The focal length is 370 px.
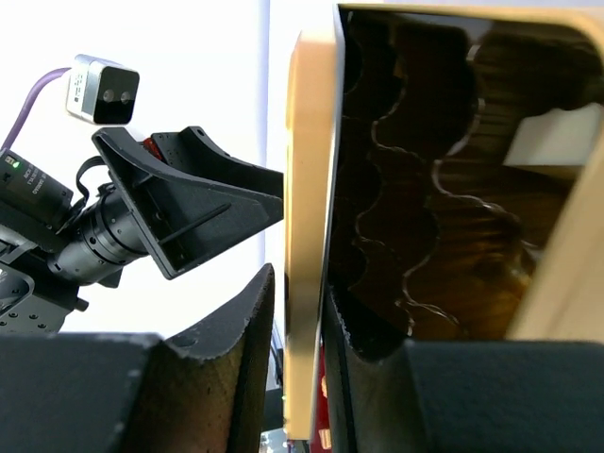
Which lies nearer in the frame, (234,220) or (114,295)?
(234,220)

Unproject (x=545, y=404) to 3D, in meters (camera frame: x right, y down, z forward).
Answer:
(0.020, 0.015, 0.031)

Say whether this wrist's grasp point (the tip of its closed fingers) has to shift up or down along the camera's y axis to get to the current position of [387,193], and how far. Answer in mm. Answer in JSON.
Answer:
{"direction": "up", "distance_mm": 33}

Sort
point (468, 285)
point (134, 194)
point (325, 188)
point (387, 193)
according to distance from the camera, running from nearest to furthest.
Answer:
1. point (325, 188)
2. point (468, 285)
3. point (387, 193)
4. point (134, 194)

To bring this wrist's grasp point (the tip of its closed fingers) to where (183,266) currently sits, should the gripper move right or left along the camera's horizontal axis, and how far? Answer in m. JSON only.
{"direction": "left", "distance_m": 0.073}

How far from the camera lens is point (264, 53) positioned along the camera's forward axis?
606 millimetres

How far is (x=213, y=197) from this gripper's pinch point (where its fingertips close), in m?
0.100

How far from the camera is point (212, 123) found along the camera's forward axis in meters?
0.648

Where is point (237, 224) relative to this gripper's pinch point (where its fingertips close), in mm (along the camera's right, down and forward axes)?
(-38, -19, 80)

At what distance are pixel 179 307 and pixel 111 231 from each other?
0.623m

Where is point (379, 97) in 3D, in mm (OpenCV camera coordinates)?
(37, -63, 180)

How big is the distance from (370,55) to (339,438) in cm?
16.0

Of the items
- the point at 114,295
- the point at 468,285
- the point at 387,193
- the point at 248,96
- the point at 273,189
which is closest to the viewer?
the point at 468,285

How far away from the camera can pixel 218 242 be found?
0.767 ft

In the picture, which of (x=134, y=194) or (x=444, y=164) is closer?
(x=444, y=164)

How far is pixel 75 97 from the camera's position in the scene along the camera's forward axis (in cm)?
25.2

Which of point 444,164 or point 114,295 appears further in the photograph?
point 114,295

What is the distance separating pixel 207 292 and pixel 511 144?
0.809m

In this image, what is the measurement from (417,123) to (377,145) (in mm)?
19

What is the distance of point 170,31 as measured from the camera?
557 millimetres

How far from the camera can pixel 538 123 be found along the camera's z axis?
11.2 centimetres

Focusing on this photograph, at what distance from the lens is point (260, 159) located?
0.707 m

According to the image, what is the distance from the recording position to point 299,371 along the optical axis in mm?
127

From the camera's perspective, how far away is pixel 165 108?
24.18 inches

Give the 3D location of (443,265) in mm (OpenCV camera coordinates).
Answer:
(55, 16, 146)

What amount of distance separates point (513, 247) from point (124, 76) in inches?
10.64

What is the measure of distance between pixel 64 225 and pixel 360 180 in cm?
22.8
